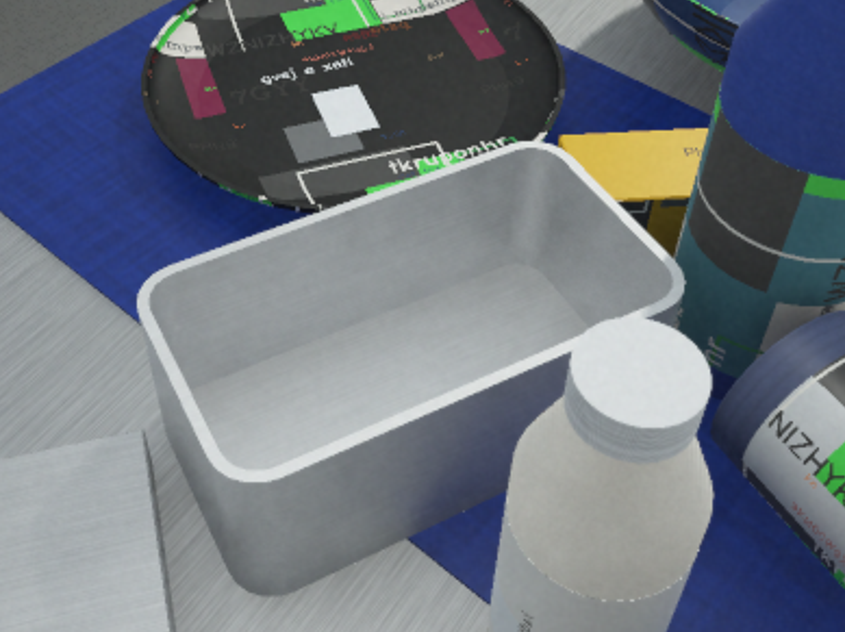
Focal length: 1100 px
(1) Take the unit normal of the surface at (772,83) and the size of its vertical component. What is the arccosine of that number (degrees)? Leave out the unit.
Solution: 62
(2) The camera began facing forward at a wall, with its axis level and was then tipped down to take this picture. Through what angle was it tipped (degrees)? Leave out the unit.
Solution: 49
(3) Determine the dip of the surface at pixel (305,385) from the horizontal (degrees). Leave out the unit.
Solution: 0
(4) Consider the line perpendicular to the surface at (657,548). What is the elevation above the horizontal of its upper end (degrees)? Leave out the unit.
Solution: 22
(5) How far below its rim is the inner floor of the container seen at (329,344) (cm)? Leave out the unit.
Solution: 6
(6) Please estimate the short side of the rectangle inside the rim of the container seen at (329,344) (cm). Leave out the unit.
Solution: 8
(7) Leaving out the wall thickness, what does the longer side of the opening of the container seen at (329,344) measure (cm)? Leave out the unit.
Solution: 16
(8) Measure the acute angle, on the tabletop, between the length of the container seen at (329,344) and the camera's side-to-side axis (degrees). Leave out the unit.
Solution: 29
